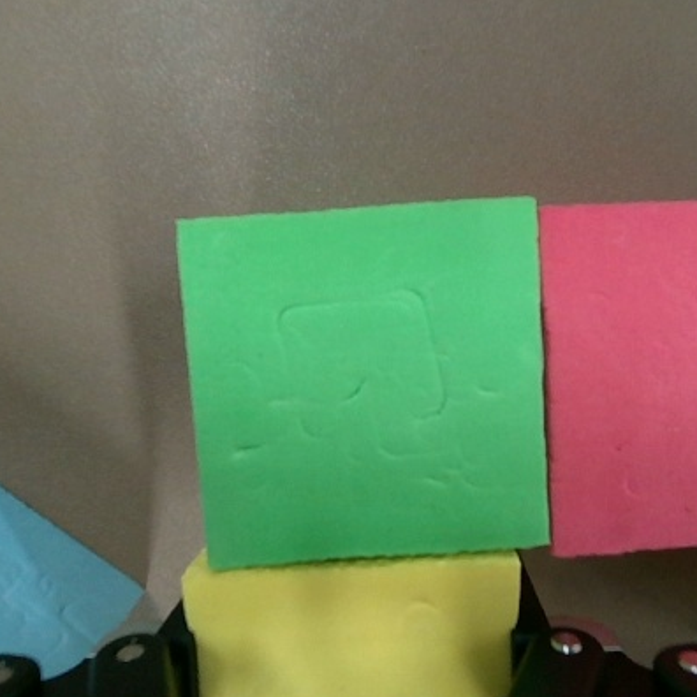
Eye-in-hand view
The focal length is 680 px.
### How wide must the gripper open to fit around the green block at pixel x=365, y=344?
6 centimetres.

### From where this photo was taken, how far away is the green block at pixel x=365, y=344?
11 centimetres.

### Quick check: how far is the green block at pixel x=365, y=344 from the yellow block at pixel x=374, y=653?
5 centimetres.

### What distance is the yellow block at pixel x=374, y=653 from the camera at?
12 centimetres.

